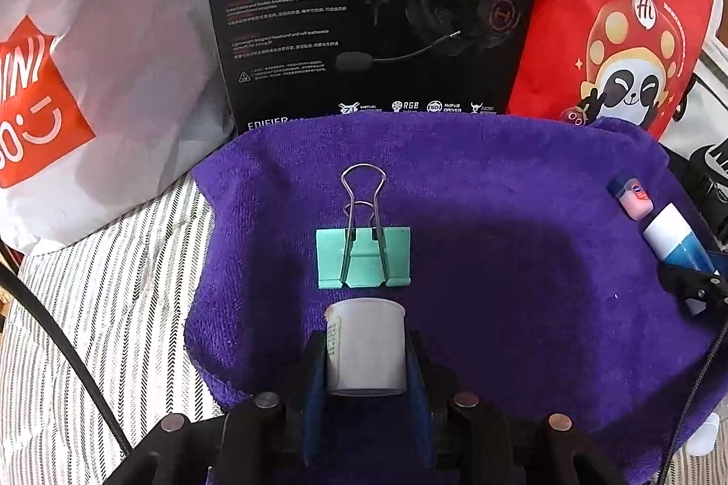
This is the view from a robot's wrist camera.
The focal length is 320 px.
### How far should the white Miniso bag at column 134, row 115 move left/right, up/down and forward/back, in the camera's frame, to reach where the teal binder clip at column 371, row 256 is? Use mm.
Right 127 mm, down 77 mm and forward 14 mm.

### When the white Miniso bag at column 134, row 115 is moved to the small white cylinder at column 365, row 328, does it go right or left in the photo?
Right.

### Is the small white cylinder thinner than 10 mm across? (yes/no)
No.

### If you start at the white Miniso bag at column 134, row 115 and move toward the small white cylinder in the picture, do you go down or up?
Down.

